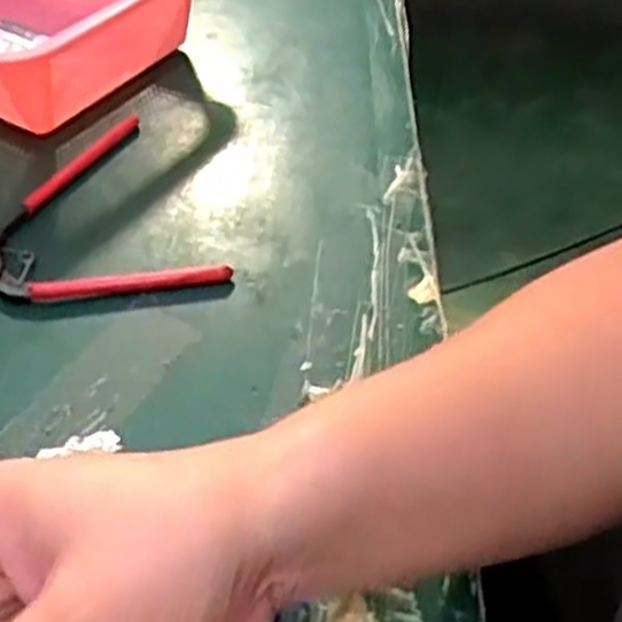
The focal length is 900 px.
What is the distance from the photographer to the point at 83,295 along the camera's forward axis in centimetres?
44.1

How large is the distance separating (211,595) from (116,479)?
38 millimetres

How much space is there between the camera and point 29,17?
671 mm

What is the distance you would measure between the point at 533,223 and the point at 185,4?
1.11 m

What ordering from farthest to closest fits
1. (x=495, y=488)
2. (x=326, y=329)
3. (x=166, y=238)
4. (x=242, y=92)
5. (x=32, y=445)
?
(x=242, y=92) > (x=166, y=238) > (x=326, y=329) > (x=32, y=445) > (x=495, y=488)

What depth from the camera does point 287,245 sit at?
0.47 m

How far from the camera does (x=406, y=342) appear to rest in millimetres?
424

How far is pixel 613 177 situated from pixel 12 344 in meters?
1.49

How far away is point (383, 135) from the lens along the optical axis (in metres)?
0.54

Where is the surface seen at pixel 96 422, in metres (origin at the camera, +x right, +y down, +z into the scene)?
(-0.093, 0.048, 0.392)

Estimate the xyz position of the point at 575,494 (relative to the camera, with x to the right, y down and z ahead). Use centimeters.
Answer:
(8.6, 5.9, 30.7)

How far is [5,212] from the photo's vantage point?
47.7 cm

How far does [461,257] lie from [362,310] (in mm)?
1088

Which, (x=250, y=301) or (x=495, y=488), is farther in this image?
(x=250, y=301)

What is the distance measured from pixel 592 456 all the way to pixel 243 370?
165 millimetres

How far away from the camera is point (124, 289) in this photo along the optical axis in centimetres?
44.2

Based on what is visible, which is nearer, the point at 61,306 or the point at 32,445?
the point at 32,445

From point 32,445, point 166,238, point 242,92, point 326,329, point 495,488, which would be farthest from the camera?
point 242,92

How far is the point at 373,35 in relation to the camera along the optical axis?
61.7cm

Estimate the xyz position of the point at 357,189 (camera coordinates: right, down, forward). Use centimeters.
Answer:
(2.6, -6.8, 50.5)

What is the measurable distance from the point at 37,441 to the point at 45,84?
22.1 centimetres

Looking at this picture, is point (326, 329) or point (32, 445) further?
point (326, 329)

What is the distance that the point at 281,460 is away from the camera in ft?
0.81
